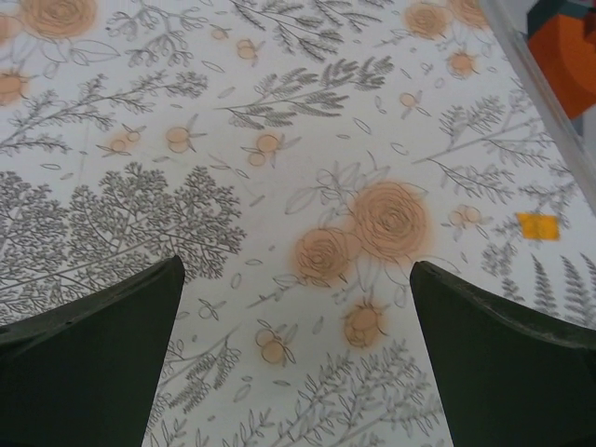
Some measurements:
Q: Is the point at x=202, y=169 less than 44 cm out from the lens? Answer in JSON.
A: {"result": true}
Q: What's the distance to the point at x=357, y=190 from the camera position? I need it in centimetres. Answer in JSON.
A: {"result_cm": 19.7}
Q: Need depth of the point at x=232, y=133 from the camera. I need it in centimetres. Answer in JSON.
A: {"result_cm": 19.7}
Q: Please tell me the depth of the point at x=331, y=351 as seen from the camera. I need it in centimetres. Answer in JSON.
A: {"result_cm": 17.2}
